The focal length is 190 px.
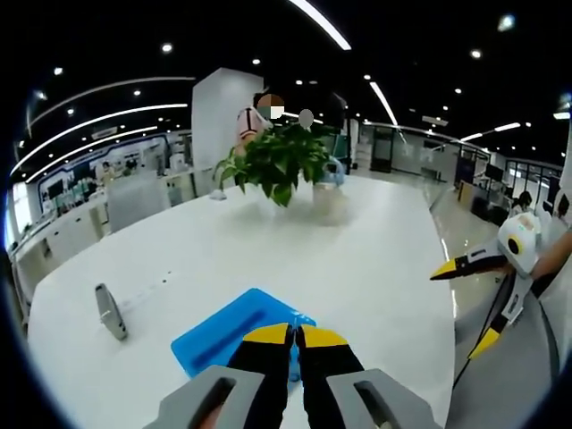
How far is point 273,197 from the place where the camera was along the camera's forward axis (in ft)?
1.980

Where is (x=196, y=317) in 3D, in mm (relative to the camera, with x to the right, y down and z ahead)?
(-178, 154, 277)

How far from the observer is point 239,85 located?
2.430m

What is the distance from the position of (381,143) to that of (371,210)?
556.2 centimetres

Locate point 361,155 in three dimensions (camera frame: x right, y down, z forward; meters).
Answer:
(2.103, -2.423, 5.449)

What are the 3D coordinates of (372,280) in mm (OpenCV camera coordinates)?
(165, 105, 375)

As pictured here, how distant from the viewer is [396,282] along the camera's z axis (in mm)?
362

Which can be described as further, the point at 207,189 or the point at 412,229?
the point at 207,189

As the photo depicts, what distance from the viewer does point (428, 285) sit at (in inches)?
13.40

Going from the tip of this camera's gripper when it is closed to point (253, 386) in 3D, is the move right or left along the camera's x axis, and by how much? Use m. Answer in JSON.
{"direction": "left", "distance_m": 0.018}

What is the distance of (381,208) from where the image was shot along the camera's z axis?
31.18 inches

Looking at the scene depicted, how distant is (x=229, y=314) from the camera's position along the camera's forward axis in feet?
0.819

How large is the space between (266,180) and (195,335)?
47.6 centimetres

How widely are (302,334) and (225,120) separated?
3.293 m

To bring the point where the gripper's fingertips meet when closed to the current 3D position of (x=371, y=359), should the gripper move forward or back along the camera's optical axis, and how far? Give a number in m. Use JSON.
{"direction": "forward", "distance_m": 0.097}

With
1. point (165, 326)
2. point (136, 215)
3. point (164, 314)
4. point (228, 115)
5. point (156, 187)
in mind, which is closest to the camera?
point (165, 326)

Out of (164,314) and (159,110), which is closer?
(164,314)

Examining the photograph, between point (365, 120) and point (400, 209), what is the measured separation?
562.3 centimetres

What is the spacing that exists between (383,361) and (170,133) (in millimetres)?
5450

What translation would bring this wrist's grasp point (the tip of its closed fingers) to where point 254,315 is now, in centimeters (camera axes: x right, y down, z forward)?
(-7.3, 8.1, 16.9)

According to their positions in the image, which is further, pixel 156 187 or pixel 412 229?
pixel 156 187

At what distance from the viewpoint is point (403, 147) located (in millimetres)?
4757

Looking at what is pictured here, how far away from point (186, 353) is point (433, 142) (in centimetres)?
664.0

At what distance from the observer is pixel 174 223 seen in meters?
0.638

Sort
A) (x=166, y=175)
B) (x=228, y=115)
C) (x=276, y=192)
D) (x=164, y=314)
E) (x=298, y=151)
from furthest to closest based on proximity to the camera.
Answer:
(x=228, y=115) > (x=166, y=175) > (x=276, y=192) > (x=298, y=151) > (x=164, y=314)

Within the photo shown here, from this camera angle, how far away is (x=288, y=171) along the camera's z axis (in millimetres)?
559

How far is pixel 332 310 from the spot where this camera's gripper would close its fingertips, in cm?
21.8
